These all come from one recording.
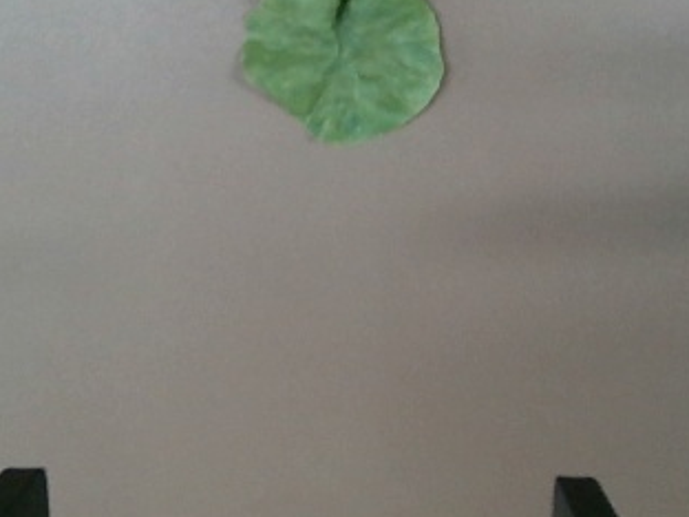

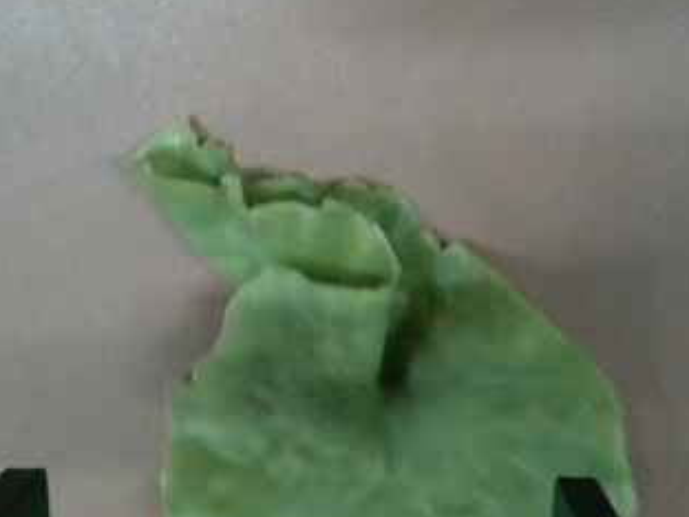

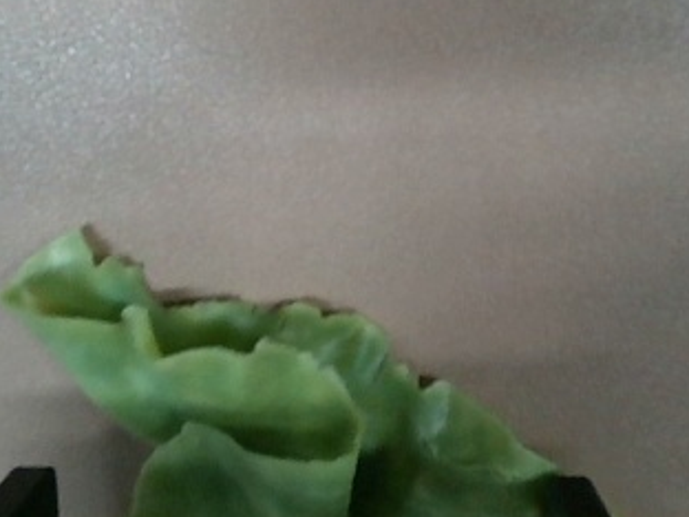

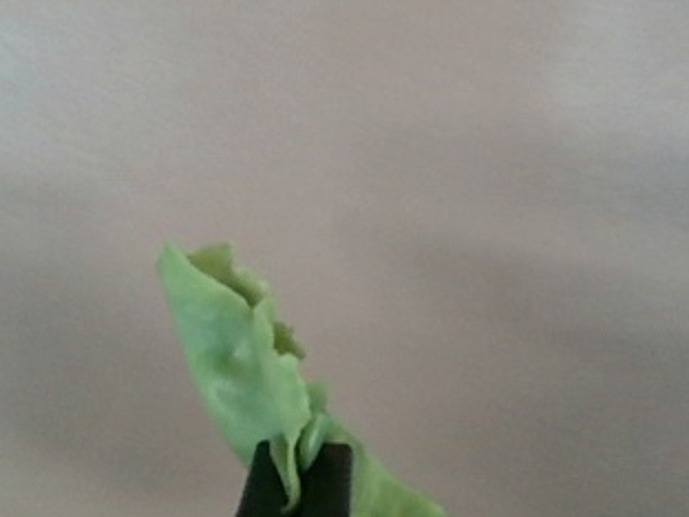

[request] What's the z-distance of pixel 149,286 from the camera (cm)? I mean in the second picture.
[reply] 21.1cm
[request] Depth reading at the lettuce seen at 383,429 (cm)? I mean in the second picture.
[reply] 21.1cm
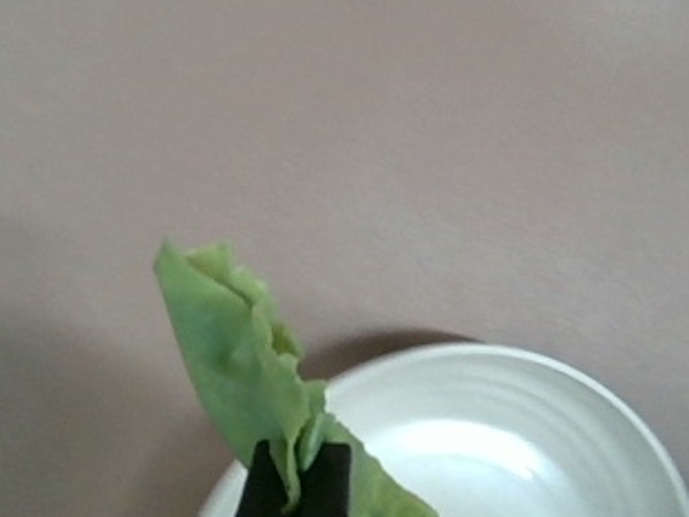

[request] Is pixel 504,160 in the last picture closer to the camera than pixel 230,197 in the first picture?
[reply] Yes
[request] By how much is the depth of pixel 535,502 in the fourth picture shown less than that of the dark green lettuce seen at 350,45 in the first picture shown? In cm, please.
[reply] 14.5cm
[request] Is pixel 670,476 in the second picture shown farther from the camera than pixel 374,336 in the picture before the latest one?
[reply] No
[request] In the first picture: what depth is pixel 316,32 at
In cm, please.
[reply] 48.2cm
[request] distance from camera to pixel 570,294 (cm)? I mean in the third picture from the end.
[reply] 15.0cm
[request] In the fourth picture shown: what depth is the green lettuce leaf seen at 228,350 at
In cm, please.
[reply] 16.0cm
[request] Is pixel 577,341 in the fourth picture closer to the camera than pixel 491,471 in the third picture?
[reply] No
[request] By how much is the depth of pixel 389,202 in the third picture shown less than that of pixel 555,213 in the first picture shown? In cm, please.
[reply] 36.9cm
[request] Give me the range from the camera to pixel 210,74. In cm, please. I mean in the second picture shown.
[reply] 19.3cm
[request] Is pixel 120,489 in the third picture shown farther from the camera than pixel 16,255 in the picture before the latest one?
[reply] No
